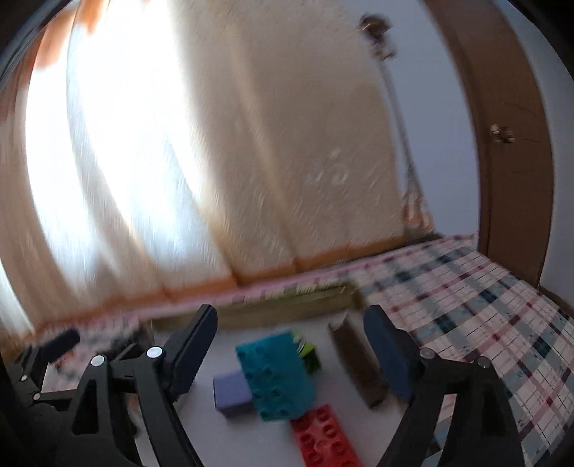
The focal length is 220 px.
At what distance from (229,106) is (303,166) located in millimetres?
140

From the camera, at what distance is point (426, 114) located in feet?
1.115

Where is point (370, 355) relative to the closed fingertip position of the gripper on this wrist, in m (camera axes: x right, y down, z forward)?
(0.068, 0.056, 0.035)

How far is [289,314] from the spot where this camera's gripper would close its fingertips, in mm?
129

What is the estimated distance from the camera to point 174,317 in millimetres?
256

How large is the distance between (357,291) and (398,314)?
2.62 inches

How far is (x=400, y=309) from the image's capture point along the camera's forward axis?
23.5cm

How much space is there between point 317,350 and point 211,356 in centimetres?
12.6

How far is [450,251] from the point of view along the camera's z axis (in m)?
0.306

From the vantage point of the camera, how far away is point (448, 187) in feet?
1.319

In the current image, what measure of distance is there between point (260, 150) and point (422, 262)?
29.9 centimetres

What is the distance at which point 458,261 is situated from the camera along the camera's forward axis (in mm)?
275

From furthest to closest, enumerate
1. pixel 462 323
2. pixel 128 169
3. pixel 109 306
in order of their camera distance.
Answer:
1. pixel 109 306
2. pixel 128 169
3. pixel 462 323

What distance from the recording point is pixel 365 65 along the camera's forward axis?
0.784 feet

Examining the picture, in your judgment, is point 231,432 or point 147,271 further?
point 147,271

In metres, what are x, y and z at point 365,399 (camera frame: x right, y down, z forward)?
(0.059, 0.118, 0.134)

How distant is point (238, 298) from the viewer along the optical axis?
0.343 metres

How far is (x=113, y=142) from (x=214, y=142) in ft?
0.609

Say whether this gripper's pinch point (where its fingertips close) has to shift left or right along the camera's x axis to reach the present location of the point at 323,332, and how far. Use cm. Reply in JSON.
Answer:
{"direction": "right", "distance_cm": 3.6}

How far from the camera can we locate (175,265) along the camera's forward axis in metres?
0.343

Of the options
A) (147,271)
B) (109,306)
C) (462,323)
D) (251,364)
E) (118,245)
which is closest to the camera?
(251,364)

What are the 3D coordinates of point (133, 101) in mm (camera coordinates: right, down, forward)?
(-244, -229, 222)

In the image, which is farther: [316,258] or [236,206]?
[316,258]

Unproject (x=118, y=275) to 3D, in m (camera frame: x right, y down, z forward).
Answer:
(-0.342, 0.056, 0.342)

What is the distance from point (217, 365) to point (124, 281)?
29.1cm

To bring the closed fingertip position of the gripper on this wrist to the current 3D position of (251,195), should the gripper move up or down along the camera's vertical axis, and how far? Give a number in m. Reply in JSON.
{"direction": "up", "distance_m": 0.113}
